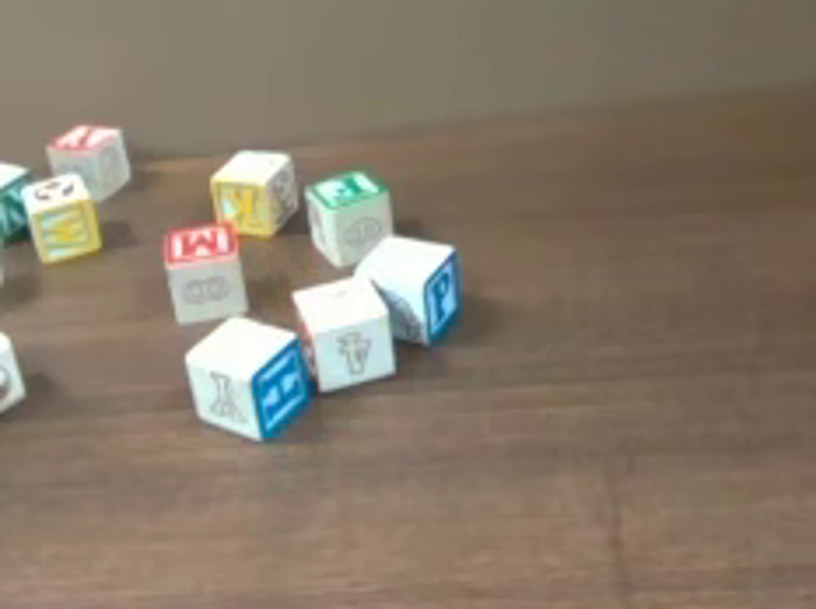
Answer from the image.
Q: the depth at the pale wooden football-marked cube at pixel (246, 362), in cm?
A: It's roughly 40.3 cm from the lens.
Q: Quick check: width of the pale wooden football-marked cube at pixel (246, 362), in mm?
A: That'd be about 42 mm.
